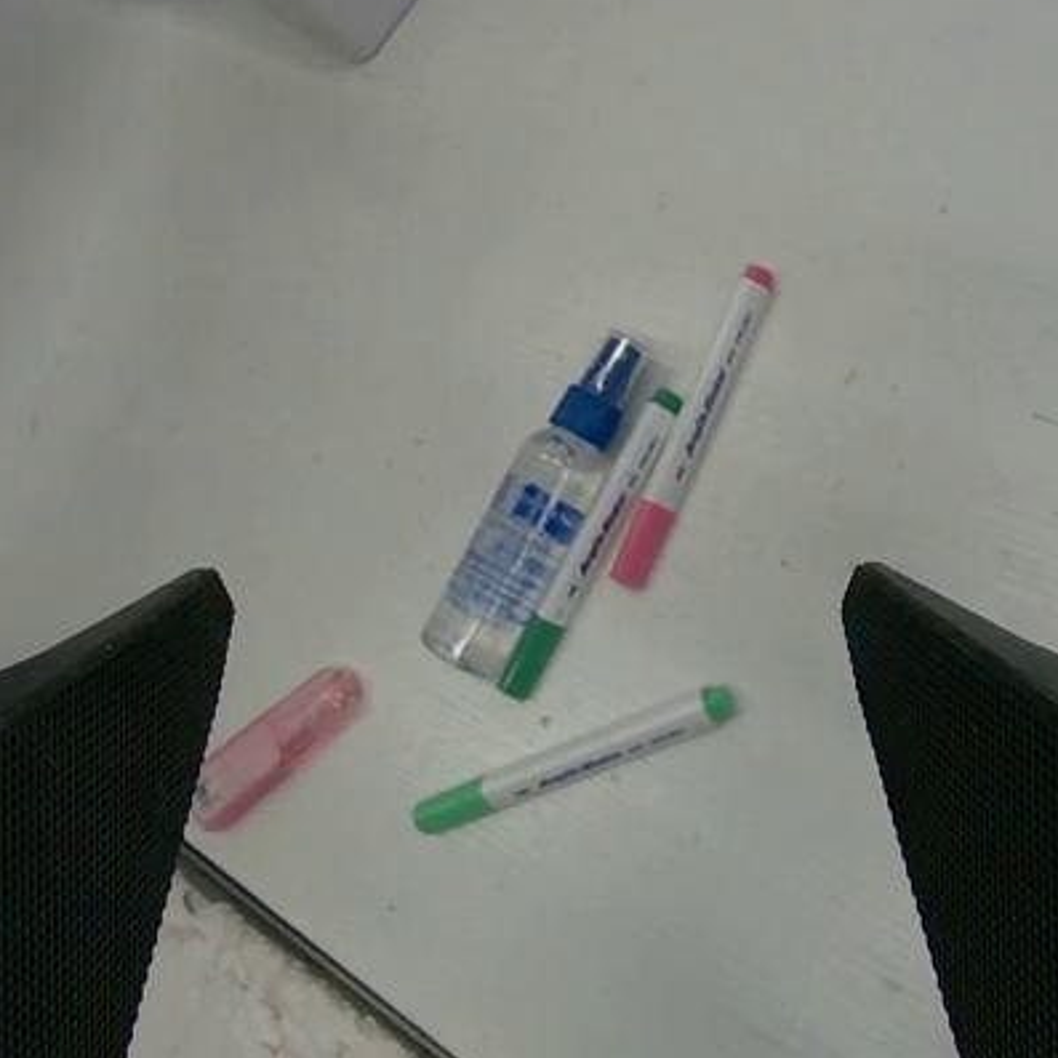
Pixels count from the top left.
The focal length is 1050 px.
Across, is the blue-capped bottle at (x=534, y=518) bigger than 1 cm? -> Yep.
What's the real length of the blue-capped bottle at (x=534, y=518), longest dimension? Tell me briefly. -> around 12.9 cm
How far does the pink highlighter at (x=254, y=760) lie from the point of view of this shot? Tell me briefly. -> The pink highlighter at (x=254, y=760) sits about 40.3 cm away.
What's the range from the camera to the blue-capped bottle at (x=534, y=518)? Tell me briefly. -> It's 37.0 cm away.
